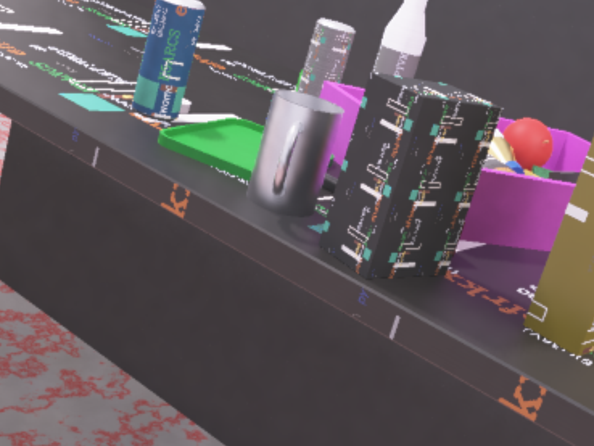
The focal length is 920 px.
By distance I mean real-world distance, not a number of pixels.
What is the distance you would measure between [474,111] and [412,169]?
0.072 m

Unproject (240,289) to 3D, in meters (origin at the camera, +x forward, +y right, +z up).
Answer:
(2.032, -0.123, -0.144)

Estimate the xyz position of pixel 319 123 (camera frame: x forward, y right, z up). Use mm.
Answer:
(809, 20, 88)

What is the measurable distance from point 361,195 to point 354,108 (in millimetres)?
321

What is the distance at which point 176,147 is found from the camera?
0.927 meters

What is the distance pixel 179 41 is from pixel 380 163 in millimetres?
362

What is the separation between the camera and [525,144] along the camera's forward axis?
1.162m

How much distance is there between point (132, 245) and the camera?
2231 millimetres

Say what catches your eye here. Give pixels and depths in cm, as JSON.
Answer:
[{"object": "can", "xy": [168, 57], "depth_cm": 99.6}]

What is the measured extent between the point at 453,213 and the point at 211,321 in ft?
4.540

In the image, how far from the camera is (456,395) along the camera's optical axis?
1724 mm

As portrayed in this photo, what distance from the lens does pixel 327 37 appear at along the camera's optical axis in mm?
1195

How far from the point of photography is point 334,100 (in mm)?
1092

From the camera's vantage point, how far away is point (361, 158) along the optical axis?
74.1 cm

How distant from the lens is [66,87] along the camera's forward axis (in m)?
1.048
